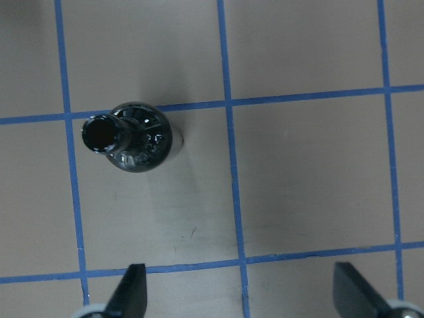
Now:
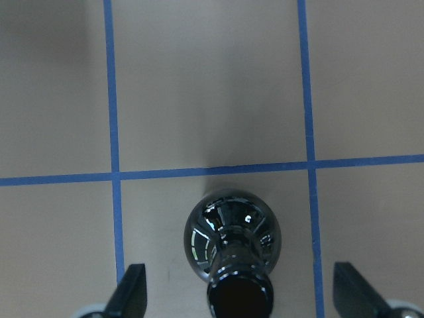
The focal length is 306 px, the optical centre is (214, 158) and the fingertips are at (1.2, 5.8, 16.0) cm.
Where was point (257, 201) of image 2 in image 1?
[159, 114]
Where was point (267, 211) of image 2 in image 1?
[165, 121]
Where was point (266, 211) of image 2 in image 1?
[163, 121]
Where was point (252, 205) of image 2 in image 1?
[153, 114]
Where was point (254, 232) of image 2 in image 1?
[146, 128]
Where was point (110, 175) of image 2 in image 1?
[63, 115]
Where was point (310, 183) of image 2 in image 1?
[227, 117]
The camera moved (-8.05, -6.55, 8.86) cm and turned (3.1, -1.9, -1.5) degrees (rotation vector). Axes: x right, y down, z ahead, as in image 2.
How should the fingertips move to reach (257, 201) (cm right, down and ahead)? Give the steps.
Same point in image 1: (159, 114)
Lens distortion: small
With the camera's turn undone = (159, 114) rotated by (-3.1, 1.9, 1.5) degrees = (171, 130)
Shift in x = 171 - 257 = -86 px
Pixels from centre = 171 - 214 = -43 px
Depth = (focal length * move right - pixels from centre * move ahead) / shift = (306 * (-8.05) - (-43) * 8.86) / (-86) = (-2463.3 - (-380.98)) / (-86) = -2082.32 / (-86) = 24.2 cm
Right of the camera = (x - centre x) * depth / focal length = (257 - 214) * 24.2 / 306 = 3.4 cm
Down from the camera = (y - centre y) * depth / focal length = (201 - 158) * 24.2 / 306 = 3.4 cm
From the fingertips = (right, down, depth) - fingertips = (3.4, 3.4, 24.2) - (1.2, 5.8, 16.0) = (2.2, -2.4, 8.2) cm
Between the fingers? no
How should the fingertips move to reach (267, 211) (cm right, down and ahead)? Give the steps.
Same point in image 1: (165, 121)
Lens distortion: small
With the camera's turn undone = (165, 121) rotated by (-3.1, 1.9, 1.5) degrees = (176, 137)
Shift in x = 176 - 267 = -91 px
Pixels from centre = 176 - 214 = -38 px
Depth = (focal length * move right - pixels from centre * move ahead) / shift = (306 * (-8.05) - (-38) * 8.86) / (-91) = (-2463.3 - (-336.68)) / (-91) = -2126.62 / (-91) = 23.4 cm
Right of the camera = (x - centre x) * depth / focal length = (267 - 214) * 23.4 / 306 = 4.1 cm
Down from the camera = (y - centre y) * depth / focal length = (211 - 158) * 23.4 / 306 = 4.1 cm
From the fingertips = (right, down, depth) - fingertips = (4.1, 4.1, 23.4) - (1.2, 5.8, 16.0) = (2.9, -1.7, 7.4) cm
Between the fingers? no
